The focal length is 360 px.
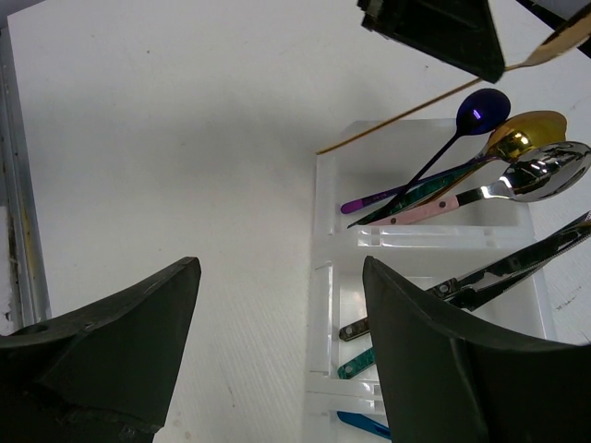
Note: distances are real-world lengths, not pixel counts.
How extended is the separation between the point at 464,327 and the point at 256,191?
359 millimetres

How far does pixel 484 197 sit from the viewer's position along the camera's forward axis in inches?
12.05

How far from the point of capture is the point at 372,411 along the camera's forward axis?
246 mm

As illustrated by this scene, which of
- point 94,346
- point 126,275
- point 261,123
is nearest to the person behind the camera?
point 94,346

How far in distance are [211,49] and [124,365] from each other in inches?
21.51

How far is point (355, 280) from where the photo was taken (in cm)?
35.9

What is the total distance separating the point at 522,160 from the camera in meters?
0.286

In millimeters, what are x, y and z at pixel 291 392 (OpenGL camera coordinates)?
(-4, -152, -330)

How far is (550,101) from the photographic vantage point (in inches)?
16.49

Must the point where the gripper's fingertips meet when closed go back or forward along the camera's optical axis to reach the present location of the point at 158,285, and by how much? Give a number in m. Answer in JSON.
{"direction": "back", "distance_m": 0.041}

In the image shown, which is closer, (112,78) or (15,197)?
(15,197)

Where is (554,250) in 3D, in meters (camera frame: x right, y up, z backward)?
(0.189, -0.017, -0.262)

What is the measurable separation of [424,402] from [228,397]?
29.4cm

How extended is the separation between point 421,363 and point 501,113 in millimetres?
321

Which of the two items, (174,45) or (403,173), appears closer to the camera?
(403,173)

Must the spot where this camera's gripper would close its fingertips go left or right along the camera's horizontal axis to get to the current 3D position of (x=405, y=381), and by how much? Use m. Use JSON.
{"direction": "right", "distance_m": 0.035}

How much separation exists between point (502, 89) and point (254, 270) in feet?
1.207

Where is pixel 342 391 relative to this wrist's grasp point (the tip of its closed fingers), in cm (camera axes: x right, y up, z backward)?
(4.0, -10.4, -11.5)

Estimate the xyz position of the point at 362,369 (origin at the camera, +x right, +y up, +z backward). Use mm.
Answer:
(58, -124, -314)

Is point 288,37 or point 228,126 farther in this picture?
point 288,37

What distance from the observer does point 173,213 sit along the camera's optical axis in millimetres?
426

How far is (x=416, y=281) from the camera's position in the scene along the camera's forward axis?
1.107 feet

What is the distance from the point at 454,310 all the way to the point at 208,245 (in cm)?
33.9

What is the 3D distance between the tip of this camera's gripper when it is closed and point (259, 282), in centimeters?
23.3

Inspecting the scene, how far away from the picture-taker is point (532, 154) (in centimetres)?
28.1

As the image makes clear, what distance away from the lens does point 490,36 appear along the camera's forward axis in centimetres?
22.9

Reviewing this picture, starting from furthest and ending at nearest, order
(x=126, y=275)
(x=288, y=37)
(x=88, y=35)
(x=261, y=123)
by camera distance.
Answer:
(x=88, y=35) > (x=288, y=37) > (x=261, y=123) > (x=126, y=275)
